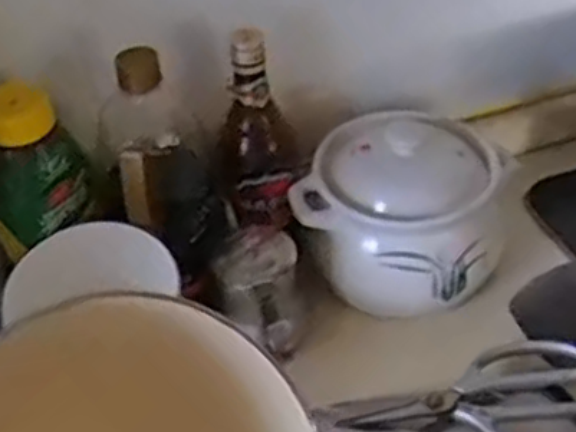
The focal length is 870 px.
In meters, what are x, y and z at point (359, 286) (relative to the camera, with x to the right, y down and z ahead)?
(0.062, 0.062, 0.770)

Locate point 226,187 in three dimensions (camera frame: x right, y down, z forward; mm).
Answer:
(-55, -25, 761)

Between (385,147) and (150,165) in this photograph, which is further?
(385,147)

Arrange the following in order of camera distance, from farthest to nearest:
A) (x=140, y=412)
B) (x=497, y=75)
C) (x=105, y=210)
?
(x=497, y=75)
(x=105, y=210)
(x=140, y=412)

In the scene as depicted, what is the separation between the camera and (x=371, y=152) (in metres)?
0.746

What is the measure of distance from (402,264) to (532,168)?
26.6 centimetres

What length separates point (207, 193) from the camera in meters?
0.734

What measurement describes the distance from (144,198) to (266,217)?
0.507 ft

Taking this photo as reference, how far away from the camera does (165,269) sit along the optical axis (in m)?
0.683

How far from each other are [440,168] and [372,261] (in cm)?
9.7

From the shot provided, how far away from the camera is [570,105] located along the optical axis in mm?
927

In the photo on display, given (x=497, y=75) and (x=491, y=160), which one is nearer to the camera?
(x=491, y=160)

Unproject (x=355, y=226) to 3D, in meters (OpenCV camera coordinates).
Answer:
(0.056, 0.008, 0.739)

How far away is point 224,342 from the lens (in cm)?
40.6

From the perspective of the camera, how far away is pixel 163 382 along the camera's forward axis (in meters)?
0.416

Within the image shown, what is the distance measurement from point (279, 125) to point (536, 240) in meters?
0.289

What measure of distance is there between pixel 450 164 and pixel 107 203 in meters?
0.294

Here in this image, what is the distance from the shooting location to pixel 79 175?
71.0cm

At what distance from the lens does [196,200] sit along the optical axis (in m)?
0.726

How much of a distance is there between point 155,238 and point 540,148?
0.463 m

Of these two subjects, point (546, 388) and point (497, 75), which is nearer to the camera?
point (546, 388)

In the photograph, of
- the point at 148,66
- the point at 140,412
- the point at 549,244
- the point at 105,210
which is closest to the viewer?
the point at 140,412

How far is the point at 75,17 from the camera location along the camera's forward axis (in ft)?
4.063
